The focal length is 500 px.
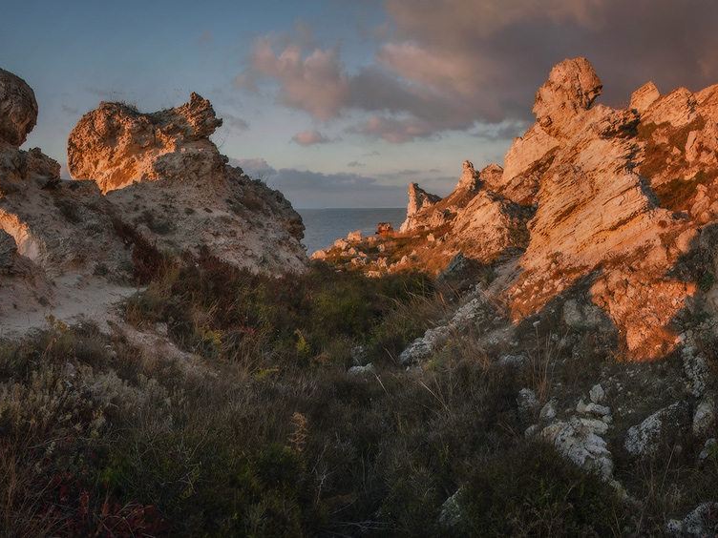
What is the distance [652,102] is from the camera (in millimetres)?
41483

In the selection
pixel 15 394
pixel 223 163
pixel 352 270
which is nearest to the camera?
pixel 15 394

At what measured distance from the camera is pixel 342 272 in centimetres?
1688

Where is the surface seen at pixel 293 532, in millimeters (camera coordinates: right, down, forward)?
(-532, 2104, 3943)

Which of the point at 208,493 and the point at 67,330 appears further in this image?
the point at 67,330

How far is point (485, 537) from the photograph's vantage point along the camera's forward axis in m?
3.91

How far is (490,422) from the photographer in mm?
5748

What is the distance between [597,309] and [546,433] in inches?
116

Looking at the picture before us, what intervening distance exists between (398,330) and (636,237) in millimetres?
4475

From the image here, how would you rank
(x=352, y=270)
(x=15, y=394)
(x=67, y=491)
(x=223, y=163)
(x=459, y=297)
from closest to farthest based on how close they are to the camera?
(x=67, y=491)
(x=15, y=394)
(x=459, y=297)
(x=223, y=163)
(x=352, y=270)

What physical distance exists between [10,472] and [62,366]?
2223mm

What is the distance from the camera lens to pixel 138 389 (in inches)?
218

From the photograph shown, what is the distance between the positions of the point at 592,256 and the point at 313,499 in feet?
23.4

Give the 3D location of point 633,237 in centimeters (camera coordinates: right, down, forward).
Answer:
(468, -53, 896)

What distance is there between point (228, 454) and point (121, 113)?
564 inches

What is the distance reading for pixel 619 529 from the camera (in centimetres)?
394

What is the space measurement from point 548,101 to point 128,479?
41.0 m

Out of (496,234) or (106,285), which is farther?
(496,234)

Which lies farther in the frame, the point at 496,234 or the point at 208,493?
the point at 496,234

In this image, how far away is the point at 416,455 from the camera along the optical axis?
202 inches

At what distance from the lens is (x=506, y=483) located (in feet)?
14.0

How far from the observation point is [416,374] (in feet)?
24.0

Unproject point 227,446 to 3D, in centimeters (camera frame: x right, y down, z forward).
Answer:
(-122, 164, 450)
